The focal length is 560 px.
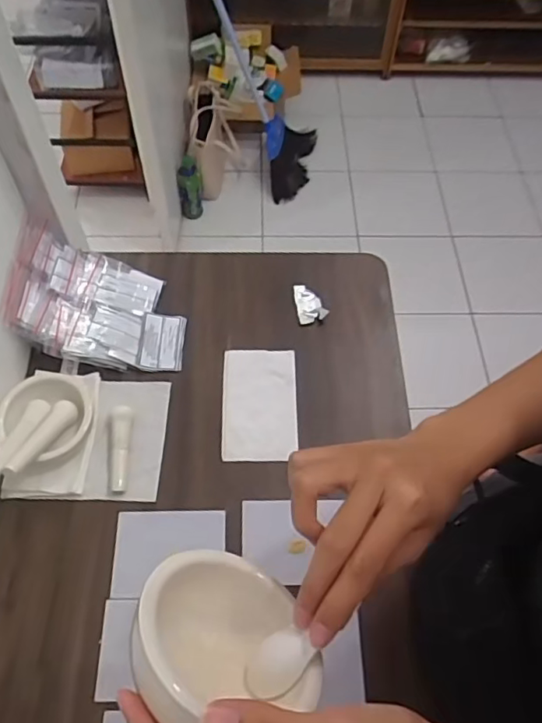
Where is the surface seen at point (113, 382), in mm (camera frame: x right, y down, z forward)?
(-186, 25, 657)

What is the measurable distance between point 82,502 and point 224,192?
1.45 metres

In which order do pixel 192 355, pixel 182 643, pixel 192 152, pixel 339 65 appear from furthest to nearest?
pixel 339 65
pixel 192 152
pixel 192 355
pixel 182 643

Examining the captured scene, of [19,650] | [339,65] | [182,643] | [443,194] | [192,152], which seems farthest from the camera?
[339,65]

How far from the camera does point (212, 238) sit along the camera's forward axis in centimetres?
179.2

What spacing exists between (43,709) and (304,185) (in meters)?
1.72

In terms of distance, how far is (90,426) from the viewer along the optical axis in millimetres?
627

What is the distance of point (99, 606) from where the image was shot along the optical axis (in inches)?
21.37

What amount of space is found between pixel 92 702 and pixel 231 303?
445mm

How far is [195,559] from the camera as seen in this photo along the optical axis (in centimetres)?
30.8

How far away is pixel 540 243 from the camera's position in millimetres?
1814

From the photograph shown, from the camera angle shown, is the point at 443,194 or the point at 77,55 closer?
the point at 77,55

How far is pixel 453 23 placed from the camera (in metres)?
2.11

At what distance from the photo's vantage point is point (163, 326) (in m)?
0.69

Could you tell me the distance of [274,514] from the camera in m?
0.59

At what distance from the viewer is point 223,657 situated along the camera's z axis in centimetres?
30.6

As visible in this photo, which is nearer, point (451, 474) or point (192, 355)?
point (451, 474)

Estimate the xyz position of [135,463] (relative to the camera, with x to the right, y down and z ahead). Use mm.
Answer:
(-149, 113, 616)

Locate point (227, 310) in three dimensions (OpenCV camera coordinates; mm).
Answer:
(-56, -65, 703)

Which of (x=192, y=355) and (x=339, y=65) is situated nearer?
(x=192, y=355)

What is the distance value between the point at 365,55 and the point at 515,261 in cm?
105.7

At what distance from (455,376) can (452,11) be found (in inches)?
56.02

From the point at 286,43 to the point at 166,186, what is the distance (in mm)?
857
